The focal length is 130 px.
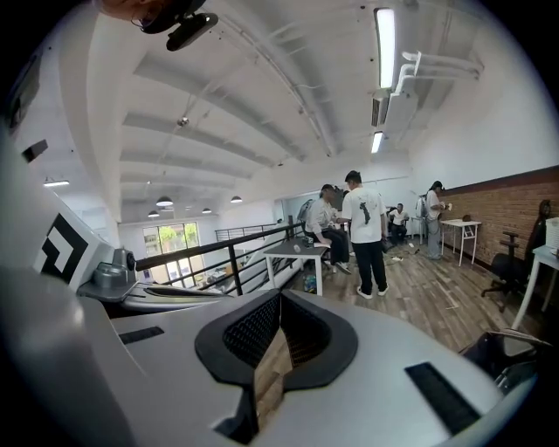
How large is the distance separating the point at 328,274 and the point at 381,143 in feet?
13.241

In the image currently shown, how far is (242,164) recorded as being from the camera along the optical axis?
4602mm

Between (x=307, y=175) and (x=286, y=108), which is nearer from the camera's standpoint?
(x=286, y=108)

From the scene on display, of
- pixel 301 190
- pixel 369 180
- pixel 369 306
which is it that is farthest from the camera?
pixel 301 190

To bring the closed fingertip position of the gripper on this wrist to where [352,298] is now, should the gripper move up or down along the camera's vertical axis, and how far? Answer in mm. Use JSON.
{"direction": "down", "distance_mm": 912}

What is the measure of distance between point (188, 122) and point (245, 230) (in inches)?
193.93

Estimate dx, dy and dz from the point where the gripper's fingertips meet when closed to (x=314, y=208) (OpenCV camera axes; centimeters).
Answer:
(49.3, -30.5, 176.0)

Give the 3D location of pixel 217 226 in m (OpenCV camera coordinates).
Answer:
(-3.249, 0.055, 6.291)

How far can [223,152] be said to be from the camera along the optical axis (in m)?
3.530

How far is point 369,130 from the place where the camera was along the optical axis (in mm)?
2683

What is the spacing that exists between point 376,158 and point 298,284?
15.013 ft

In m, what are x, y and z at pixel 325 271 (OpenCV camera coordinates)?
(0.889, 0.910, 2.456)

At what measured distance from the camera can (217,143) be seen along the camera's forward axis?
9.761ft

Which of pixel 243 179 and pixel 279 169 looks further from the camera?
pixel 243 179

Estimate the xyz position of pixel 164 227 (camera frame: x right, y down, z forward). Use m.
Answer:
(-5.384, 0.089, 4.902)

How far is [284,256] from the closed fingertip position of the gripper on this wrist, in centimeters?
153.2

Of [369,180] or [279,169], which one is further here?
[279,169]

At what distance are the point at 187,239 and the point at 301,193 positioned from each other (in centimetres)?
576.0

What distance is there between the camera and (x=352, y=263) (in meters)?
2.571

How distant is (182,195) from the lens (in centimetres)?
503.1

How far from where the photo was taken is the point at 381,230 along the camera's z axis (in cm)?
133.5

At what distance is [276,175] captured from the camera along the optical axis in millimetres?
5301

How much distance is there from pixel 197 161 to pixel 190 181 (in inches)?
46.23

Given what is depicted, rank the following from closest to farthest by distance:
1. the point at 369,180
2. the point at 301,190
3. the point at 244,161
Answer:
the point at 369,180, the point at 244,161, the point at 301,190

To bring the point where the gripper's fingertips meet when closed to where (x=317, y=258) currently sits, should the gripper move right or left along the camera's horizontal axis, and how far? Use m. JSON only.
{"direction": "right", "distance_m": 0.413}

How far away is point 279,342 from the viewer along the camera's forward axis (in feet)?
3.303

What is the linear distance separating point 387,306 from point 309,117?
3.430 m
